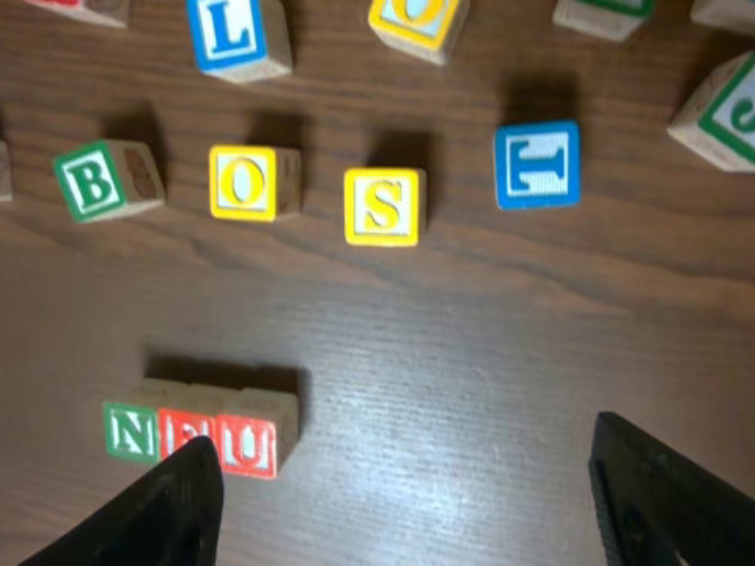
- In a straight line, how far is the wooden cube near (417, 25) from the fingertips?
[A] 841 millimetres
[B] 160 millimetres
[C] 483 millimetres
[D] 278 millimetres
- B
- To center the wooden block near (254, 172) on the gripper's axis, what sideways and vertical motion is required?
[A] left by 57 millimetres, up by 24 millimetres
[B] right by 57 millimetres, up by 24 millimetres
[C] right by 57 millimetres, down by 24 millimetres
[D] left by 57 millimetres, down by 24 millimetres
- A
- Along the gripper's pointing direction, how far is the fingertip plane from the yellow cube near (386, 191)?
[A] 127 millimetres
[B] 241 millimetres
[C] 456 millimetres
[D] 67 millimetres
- A
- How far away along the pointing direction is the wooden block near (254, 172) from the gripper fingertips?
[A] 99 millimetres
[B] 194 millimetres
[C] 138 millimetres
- C
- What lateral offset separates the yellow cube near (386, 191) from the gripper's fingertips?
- Left by 2 millimetres
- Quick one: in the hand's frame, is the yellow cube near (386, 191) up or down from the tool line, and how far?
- Up by 19 millimetres
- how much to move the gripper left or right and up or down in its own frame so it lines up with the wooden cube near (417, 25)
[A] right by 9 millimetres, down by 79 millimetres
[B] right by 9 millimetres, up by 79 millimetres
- B
